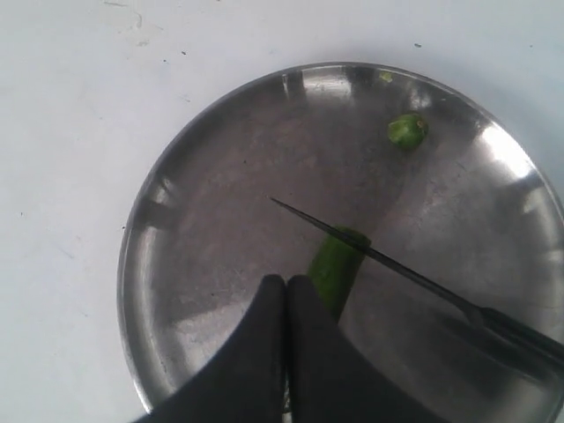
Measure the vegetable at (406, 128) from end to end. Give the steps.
Physical span ≈ 2.1 cm
Endpoints: (399, 117), (417, 145)
Span in the image = √((417 − 399)² + (145 − 117)²) = 33 px
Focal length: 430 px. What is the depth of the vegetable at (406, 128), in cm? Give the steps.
Distance = focal length × physical span ÷ span in the image = 430 × 2.1 ÷ 33 = 27.4 cm
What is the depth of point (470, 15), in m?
0.310
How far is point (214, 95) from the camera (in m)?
0.296
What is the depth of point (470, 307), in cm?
24.9
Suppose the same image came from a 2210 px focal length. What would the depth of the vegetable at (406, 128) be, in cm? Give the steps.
Distance = focal length × physical span ÷ span in the image = 2210 × 2.1 ÷ 33 = 140.6 cm
